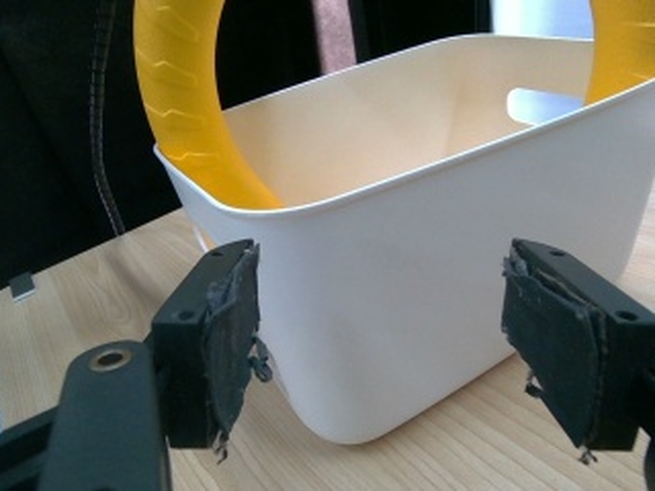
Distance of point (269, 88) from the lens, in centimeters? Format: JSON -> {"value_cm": 140.2}
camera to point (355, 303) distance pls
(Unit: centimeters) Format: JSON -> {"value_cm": 17.6}
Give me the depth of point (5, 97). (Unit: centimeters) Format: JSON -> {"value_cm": 99.2}
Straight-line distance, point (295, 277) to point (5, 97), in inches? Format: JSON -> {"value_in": 44.5}
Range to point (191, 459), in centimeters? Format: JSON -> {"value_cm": 25.0}
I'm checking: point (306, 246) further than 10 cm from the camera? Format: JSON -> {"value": true}
